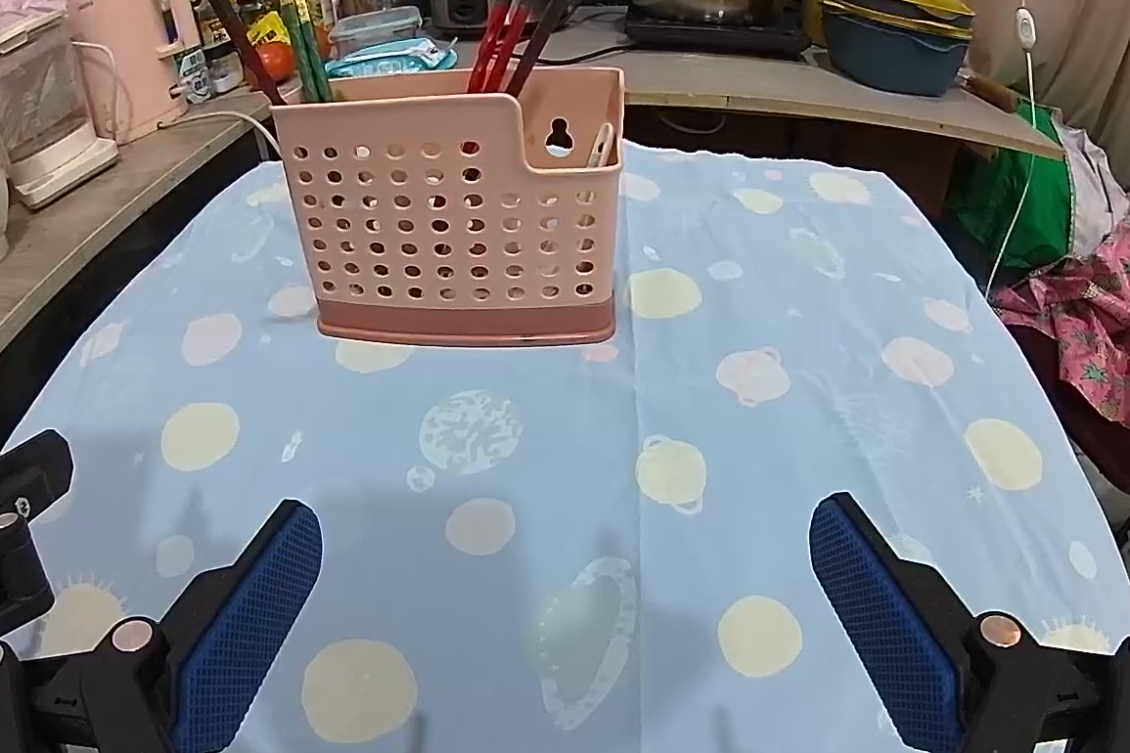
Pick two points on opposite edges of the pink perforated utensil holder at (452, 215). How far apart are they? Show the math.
Physical span: about 16.0 cm
Edges: (447, 71), (456, 345)
Apparent span = sqrt((456 - 447)^2 + (345 - 71)^2) = 274 px
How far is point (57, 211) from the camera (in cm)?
47.6
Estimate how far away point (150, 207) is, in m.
0.504
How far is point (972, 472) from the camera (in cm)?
25.8
